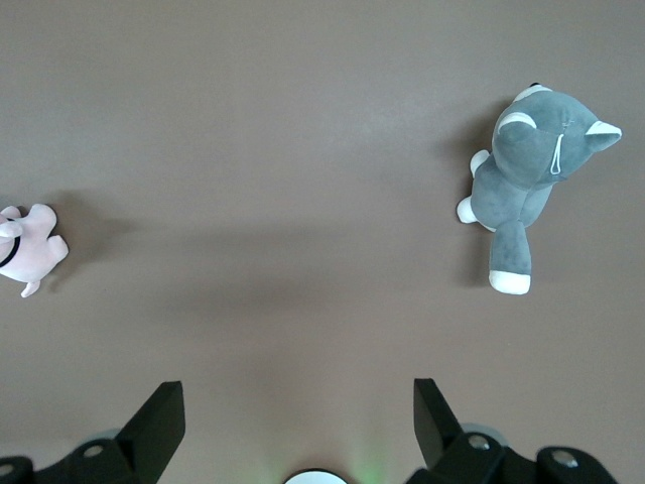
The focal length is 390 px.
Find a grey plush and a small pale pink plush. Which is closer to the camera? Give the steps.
Grey plush: at (529, 176), depth: about 47.7 cm
Small pale pink plush: at (30, 247), depth: about 57.9 cm
Comparison: 47.7 < 57.9
Closer to the camera: grey plush
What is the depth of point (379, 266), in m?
0.633
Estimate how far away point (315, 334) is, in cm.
66.0
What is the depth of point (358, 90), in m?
0.579
